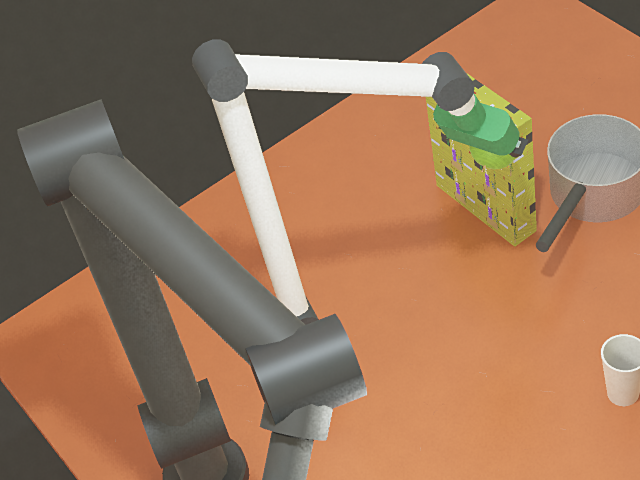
Which one is more in the foreground, the cup @ (x=622, y=369) or the pot @ (x=592, y=162)?
the cup

Which one is more in the foreground, the spot at pixel (x=43, y=83) or the spot at pixel (x=457, y=202)?
the spot at pixel (x=457, y=202)

Which one is more in the foreground, the spot at pixel (x=146, y=147) or the spot at pixel (x=555, y=26)?
the spot at pixel (x=555, y=26)

